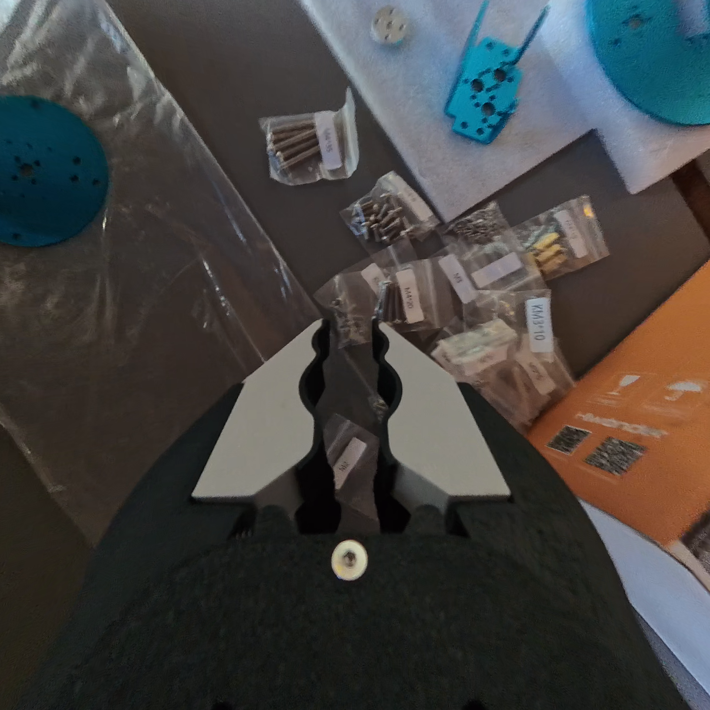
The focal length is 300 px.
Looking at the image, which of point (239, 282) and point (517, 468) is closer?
point (517, 468)

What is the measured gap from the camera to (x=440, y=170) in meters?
0.174

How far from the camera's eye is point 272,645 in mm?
41

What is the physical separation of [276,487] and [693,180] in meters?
0.297

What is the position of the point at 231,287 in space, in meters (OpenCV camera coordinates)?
(-0.070, -0.038, 0.170)

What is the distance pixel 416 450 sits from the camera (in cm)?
7.3

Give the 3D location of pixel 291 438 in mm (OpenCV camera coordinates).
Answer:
(-16, 21, 76)

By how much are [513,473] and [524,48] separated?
22.8cm

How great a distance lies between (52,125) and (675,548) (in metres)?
0.341

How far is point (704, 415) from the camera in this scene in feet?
0.365

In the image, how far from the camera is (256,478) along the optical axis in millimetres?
67

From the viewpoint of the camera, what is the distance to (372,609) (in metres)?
0.044

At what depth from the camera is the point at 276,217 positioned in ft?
0.563

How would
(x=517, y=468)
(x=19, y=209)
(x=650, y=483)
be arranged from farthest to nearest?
(x=19, y=209)
(x=650, y=483)
(x=517, y=468)

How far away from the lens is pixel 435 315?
6.82 inches

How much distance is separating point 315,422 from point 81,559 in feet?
0.609

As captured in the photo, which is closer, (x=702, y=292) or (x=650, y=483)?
(x=650, y=483)

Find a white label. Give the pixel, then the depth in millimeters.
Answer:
(347, 453), 173 millimeters
